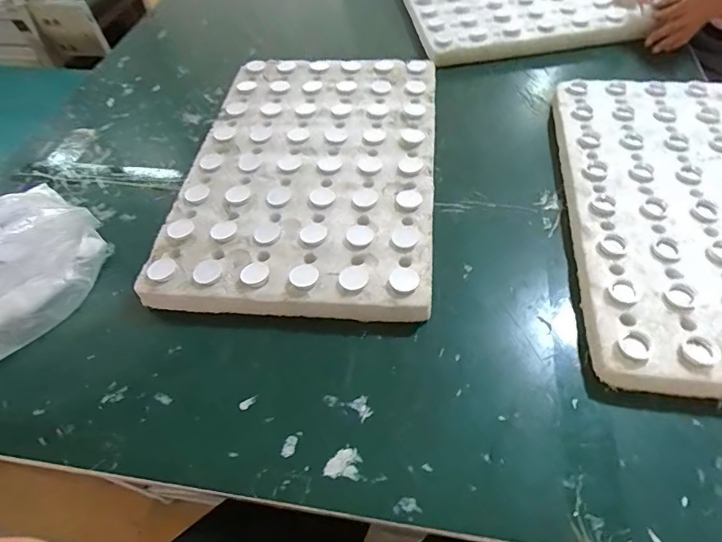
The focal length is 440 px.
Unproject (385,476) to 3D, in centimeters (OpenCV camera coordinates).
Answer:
(2.5, 20.6, 43.4)

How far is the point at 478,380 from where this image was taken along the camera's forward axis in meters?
0.49

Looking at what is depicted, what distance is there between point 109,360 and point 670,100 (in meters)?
0.92

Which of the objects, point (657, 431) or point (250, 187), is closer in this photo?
point (657, 431)

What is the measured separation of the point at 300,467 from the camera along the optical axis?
1.460ft

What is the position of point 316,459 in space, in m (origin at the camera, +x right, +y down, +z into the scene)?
(-0.045, 0.195, 0.448)

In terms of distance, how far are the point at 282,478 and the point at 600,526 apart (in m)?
0.30

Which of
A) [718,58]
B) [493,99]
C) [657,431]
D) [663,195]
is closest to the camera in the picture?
[657,431]

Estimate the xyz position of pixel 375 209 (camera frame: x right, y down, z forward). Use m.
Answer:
(0.020, -0.085, 0.611)

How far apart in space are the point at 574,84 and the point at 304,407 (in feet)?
2.27

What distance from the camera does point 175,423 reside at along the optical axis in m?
0.49

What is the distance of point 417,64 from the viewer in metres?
0.84

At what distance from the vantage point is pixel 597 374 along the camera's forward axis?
462 millimetres

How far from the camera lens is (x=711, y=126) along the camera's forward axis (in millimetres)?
671

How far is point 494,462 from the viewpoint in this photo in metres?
0.43

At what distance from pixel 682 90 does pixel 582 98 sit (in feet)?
0.55

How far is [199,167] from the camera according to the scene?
69.3 cm

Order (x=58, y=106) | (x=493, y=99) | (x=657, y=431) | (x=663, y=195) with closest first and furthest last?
(x=657, y=431) < (x=663, y=195) < (x=493, y=99) < (x=58, y=106)

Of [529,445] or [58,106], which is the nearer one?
[529,445]

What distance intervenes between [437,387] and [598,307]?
20.5cm

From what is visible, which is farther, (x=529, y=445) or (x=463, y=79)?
(x=463, y=79)

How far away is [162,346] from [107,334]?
85mm

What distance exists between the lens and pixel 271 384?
1.655 ft
